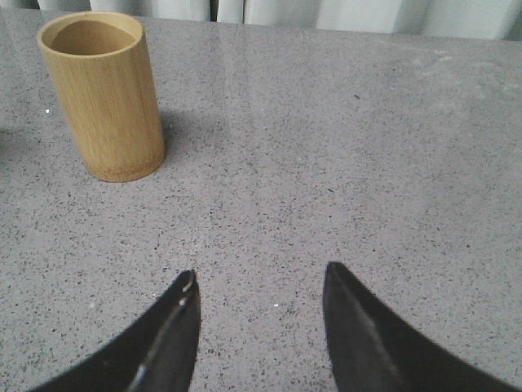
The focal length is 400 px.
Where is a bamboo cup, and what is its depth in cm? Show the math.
Location: (106, 93)
Opposite edges: (65, 110), (152, 78)
Size in the image = √((152 − 65)² + (110 − 78)²) = 93 px
Real size ≈ 7.4 cm
Depth = focal length × real size / size in the image = 400 × 7.4 / 93 = 31.8 cm
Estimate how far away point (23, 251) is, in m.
0.321
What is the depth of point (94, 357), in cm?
7.2
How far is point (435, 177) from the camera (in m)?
0.404
